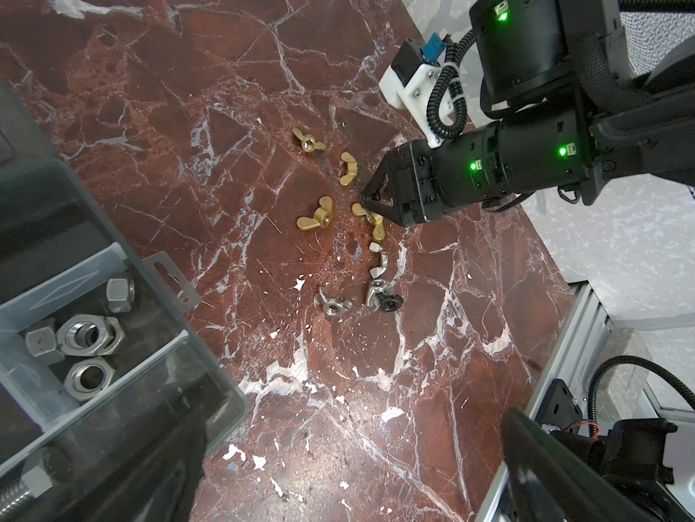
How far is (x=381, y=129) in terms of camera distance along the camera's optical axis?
38.6 cm

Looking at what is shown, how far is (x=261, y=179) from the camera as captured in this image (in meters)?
0.296

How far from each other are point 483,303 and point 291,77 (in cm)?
36.4

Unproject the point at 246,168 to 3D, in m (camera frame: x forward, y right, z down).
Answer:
(0.292, -0.099, -0.085)

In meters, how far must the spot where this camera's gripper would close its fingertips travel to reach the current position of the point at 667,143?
0.193

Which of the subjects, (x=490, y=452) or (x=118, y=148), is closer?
(x=118, y=148)

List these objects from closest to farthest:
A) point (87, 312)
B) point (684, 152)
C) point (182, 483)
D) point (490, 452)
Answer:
1. point (182, 483)
2. point (684, 152)
3. point (87, 312)
4. point (490, 452)

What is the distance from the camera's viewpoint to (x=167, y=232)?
24.9cm

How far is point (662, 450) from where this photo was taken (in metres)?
0.261

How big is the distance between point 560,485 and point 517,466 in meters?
0.018

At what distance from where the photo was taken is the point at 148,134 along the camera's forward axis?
0.259 m

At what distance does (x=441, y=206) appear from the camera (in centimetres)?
26.4

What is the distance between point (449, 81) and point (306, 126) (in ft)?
0.540

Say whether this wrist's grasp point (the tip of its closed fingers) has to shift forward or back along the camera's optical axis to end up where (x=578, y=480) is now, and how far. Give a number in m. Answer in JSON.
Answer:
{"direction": "back", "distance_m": 0.029}

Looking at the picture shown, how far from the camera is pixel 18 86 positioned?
0.226 m

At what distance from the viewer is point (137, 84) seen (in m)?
0.264

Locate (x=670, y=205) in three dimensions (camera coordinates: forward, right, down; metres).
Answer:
(0.406, 0.466, -0.074)

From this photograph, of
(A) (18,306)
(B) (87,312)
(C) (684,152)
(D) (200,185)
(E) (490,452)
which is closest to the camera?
(C) (684,152)

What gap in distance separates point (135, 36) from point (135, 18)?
0.064ft

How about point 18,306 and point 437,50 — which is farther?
point 437,50

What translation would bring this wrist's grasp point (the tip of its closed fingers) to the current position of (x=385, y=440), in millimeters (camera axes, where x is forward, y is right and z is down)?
(199, 36, 117)

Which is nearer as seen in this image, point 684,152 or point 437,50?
point 684,152

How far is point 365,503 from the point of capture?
27.1cm

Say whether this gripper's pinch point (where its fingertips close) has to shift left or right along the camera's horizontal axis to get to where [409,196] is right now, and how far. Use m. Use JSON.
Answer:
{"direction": "right", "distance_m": 0.053}

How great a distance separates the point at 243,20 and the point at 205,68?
0.264 feet

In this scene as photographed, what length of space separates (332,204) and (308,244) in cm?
5.4

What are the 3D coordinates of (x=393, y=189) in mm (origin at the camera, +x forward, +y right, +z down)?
(272, 43, -62)
